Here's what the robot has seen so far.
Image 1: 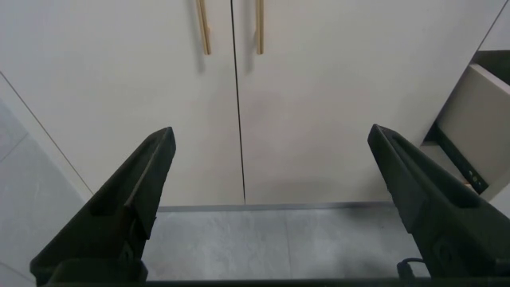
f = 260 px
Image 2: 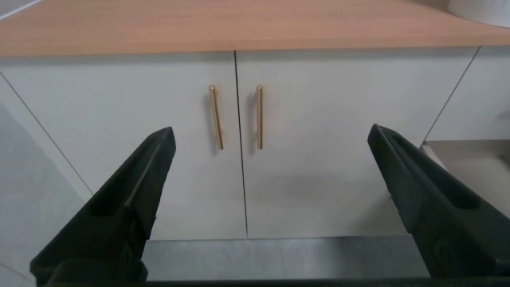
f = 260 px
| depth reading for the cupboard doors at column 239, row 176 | 23.6 inches |
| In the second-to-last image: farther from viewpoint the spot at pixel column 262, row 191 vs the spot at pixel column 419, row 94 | The spot at pixel column 262, row 191 |
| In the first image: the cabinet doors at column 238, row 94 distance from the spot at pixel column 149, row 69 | 5.7 inches |
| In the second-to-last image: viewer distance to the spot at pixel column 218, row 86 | 16.9 inches |
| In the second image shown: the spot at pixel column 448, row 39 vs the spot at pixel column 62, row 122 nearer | The spot at pixel column 448, row 39 |
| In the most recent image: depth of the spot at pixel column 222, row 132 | 19.8 inches |
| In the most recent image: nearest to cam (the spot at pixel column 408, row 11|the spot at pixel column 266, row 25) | The spot at pixel column 266, row 25 |
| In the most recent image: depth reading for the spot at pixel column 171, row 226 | 30.7 inches |
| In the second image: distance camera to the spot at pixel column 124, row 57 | 15.3 inches |
